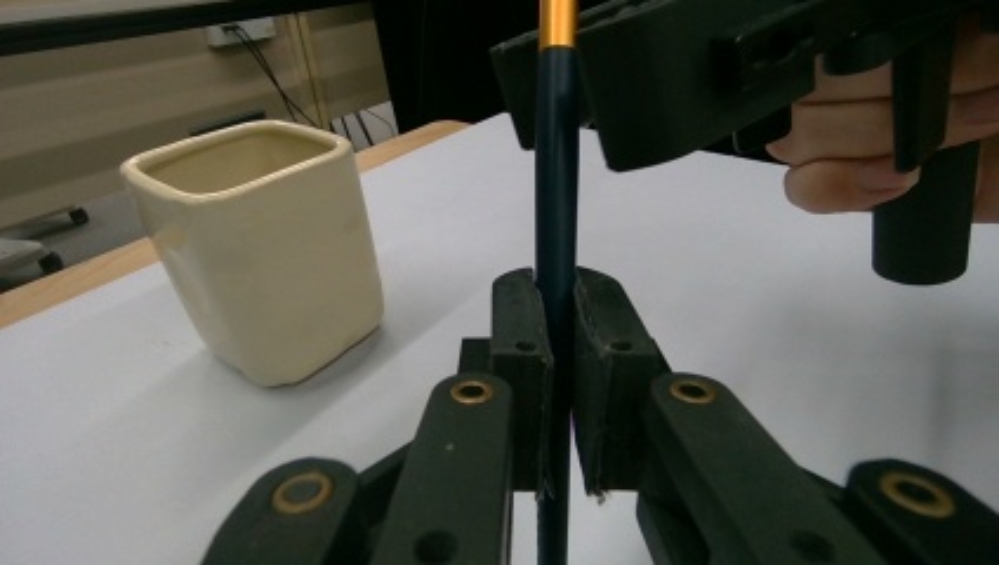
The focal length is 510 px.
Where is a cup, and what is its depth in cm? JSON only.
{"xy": [248, 196], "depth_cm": 19.8}
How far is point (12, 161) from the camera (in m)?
1.060
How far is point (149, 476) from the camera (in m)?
0.217
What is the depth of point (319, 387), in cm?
25.7
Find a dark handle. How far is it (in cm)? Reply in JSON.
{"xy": [924, 220], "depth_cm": 16.0}
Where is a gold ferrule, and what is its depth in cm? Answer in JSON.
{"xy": [557, 34], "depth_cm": 8.4}
